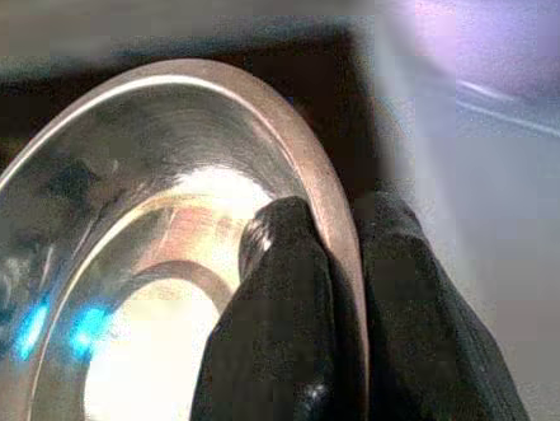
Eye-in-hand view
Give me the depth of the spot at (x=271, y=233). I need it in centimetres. 8.2 cm.
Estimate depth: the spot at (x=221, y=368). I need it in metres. 0.062 m.
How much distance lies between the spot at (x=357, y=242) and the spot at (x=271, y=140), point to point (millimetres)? 32 mm.
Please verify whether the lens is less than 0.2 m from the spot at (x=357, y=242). Yes.
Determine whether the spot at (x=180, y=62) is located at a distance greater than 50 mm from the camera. Yes.
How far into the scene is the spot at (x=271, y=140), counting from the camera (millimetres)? 100 mm.
